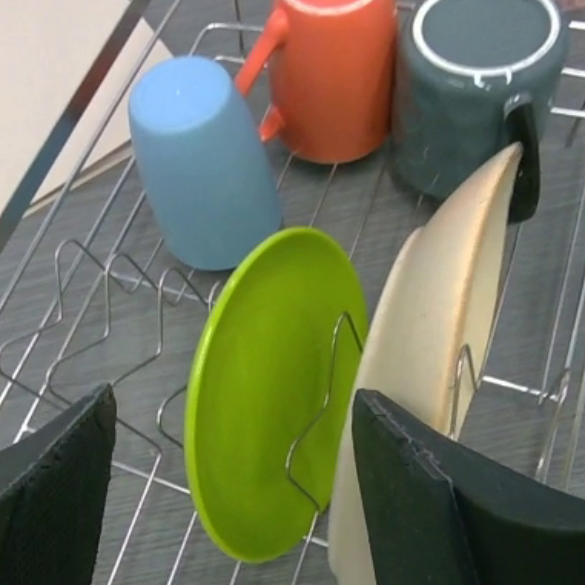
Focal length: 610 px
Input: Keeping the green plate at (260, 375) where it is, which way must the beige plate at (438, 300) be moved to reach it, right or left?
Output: Left
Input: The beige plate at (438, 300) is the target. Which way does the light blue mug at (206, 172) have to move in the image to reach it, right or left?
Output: Right
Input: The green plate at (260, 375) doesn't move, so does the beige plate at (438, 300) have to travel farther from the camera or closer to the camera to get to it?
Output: Farther
